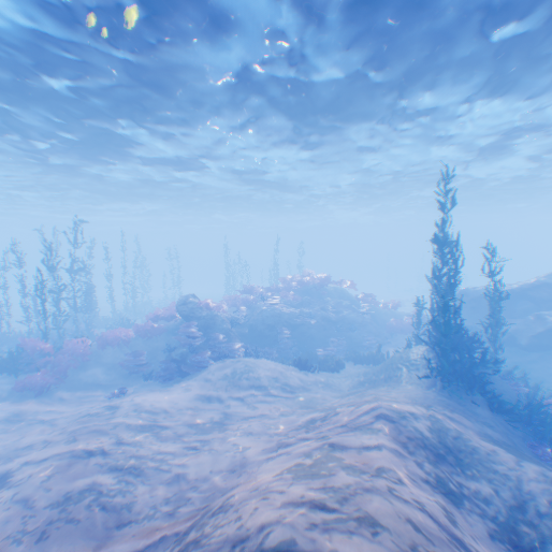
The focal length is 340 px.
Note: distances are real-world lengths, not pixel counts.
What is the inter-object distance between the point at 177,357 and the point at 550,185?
40.7 metres

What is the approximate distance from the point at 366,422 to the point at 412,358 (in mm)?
6877

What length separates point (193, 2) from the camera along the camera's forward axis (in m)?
9.43

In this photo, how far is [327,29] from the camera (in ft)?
35.7

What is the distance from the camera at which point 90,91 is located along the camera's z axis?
45.5 ft

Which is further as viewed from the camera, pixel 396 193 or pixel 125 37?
pixel 396 193

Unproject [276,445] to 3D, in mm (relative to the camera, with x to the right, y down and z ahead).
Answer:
(-17, 3694, 7339)

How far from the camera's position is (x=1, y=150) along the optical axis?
20.6 meters

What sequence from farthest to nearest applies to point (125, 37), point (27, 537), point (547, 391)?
point (547, 391) → point (125, 37) → point (27, 537)

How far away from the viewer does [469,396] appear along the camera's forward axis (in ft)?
35.4

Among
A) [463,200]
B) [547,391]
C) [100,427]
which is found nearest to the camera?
[100,427]

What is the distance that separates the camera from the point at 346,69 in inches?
520

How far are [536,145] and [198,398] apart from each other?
2578 centimetres

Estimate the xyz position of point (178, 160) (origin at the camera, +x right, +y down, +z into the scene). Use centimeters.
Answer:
(-691, -803, 2399)

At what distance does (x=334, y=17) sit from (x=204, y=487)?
41.2 feet

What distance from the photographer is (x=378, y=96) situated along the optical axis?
50.9ft

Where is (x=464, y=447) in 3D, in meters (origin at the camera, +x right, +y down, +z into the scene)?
(3.76, 3.47, 7.08)

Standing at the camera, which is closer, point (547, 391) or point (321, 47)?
point (321, 47)

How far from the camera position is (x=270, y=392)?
40.9 feet

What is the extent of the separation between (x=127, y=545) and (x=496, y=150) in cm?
2854

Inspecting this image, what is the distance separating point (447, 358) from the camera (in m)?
11.8

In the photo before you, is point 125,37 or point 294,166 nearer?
point 125,37

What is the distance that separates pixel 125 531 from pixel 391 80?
53.7 feet
